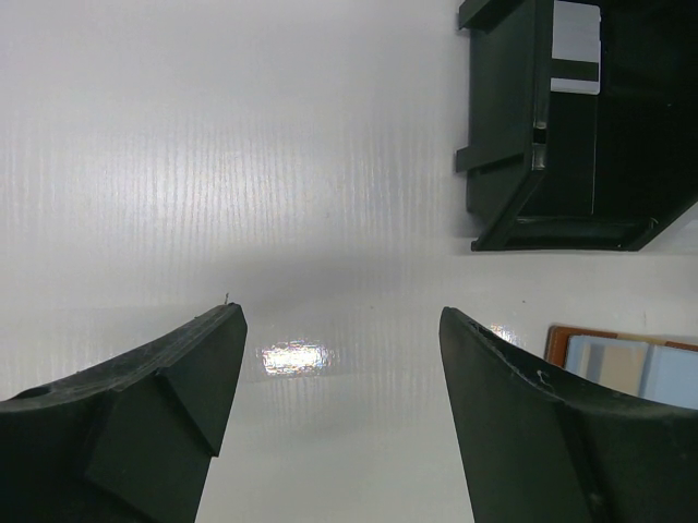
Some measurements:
Tell me the distance between the camera and the point at (657, 193). In centimeters, please. Number only. -> 25.2
Between the point at (373, 314) and the point at (562, 156), how far is it? In centimeters, please. Number only. -> 16.6
how far between the point at (638, 295) and the point at (657, 193)
In centimeters, please. Number only. -> 9.8
does the point at (638, 295) sit further than 10 cm away from the lens
Reply YES or NO. -> YES
